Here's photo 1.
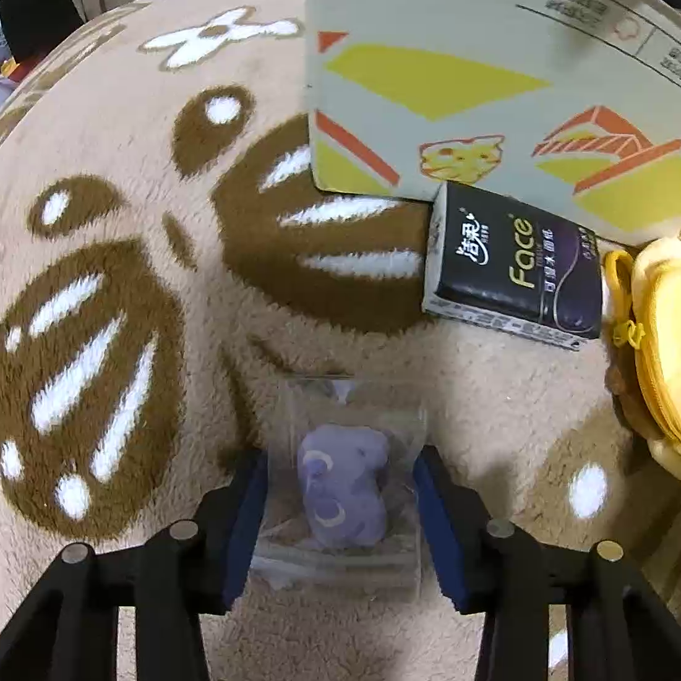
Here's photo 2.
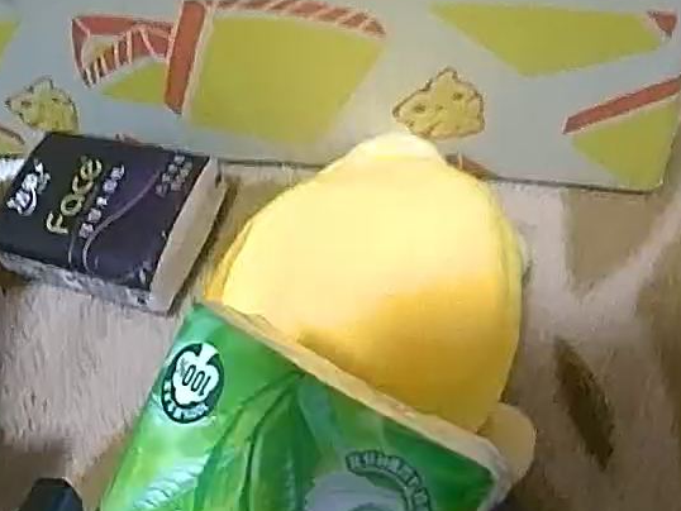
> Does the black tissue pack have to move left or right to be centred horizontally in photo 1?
left
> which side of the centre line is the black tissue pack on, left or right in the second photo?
left
